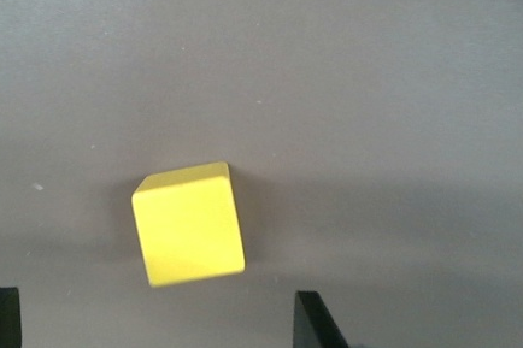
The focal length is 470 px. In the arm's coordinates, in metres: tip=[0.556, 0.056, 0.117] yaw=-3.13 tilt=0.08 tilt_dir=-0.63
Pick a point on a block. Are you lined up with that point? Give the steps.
Block: at (189, 224)
Spot straight below the gripper: (178, 243)
Error right in the picture ≈ 0.006 m
Error up in the picture ≈ 0.010 m
Picture right, in the arm's axes = (cos(yaw), sin(yaw)) = (cos(-3.13), sin(-3.13)) = (-1.000, -0.012)
Picture up, in the arm's axes = (-sin(yaw), cos(yaw)) = (0.012, -1.000)
Move = error right × picture right + error up × picture up = 0.006 × (-1.000, -0.012) + 0.010 × (0.012, -1.000) = (-0.006, -0.010) m
New position = tip + move = (0.556, 0.056) + (-0.006, -0.010) = (0.550, 0.046) m
Distance to move = √((-0.006)² + (-0.010)²) = 0.012 m
Lined up (within 0.02 m)? 0.012 < 0.02, so yes
